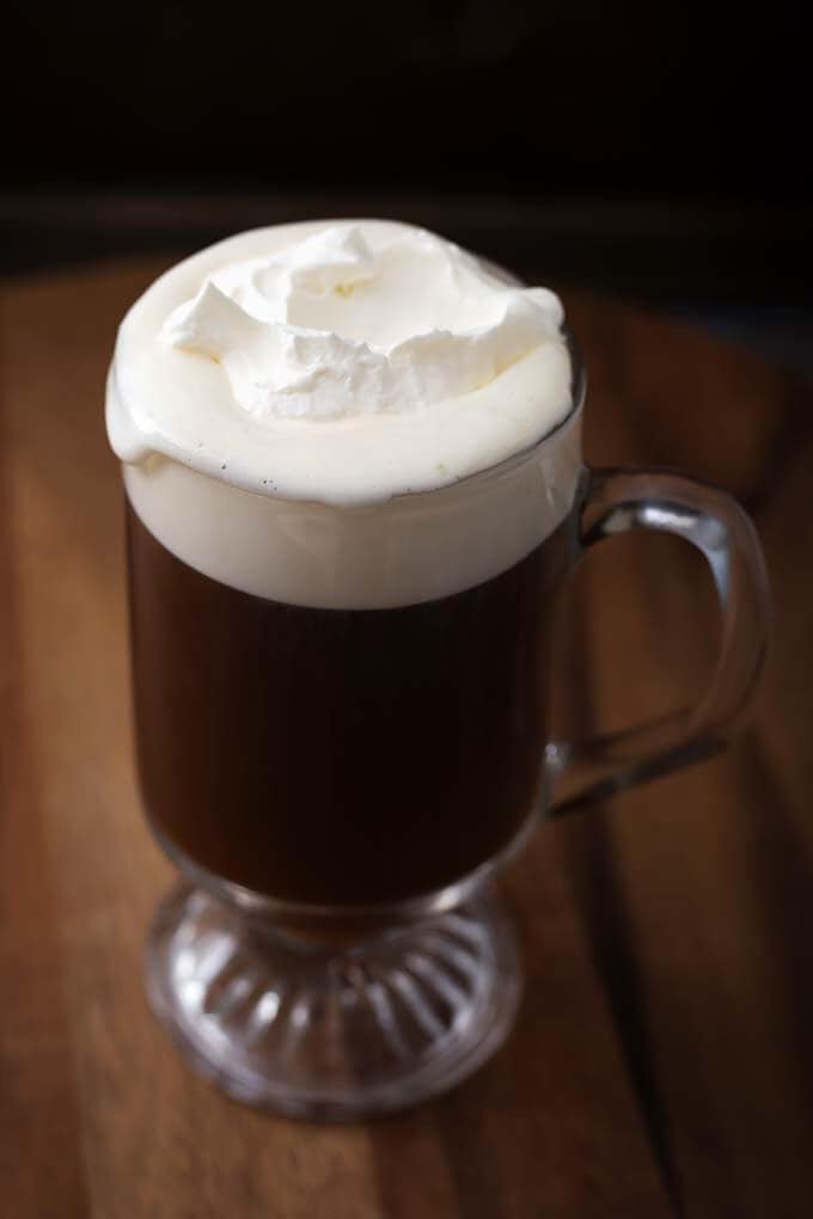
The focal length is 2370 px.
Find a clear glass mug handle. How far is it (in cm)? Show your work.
Position in the image: (738, 632)
Opposite edges: (640, 782), (703, 484)
Size in pixels = sqrt((703 - 640)^2 + (782 - 484)^2) = 305 px
Physical size: about 5.4 cm
Depth = focal length * physical size / size in pixels = 2370 * 5.4 / 305 = 42.0 cm
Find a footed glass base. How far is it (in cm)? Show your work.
Position in the image: (332, 1004)
Opposite edges: (150, 997), (512, 1012)
Size in pixels = sqrt((512 - 150)^2 + (1012 - 997)^2) = 362 px
Physical size: about 7.2 cm
Depth = focal length * physical size / size in pixels = 2370 * 7.2 / 362 = 47.1 cm
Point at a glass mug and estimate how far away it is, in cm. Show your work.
Position in the image: (386, 776)
Opposite edges: (191, 1061), (581, 373)
Size in pixels = sqrt((581 - 191)^2 + (1061 - 373)^2) = 791 px
Physical size: about 13.8 cm
Depth = focal length * physical size / size in pixels = 2370 * 13.8 / 791 = 41.3 cm
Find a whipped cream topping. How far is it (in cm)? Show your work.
Position in the image: (346, 415)
Opposite edges: (108, 389), (579, 440)
Size in pixels = sqrt((579 - 108)^2 + (440 - 389)^2) = 474 px
Physical size: about 7.5 cm
Depth = focal length * physical size / size in pixels = 2370 * 7.5 / 474 = 37.5 cm
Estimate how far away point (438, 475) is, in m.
0.36
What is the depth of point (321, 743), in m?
0.39
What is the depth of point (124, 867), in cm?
47.8
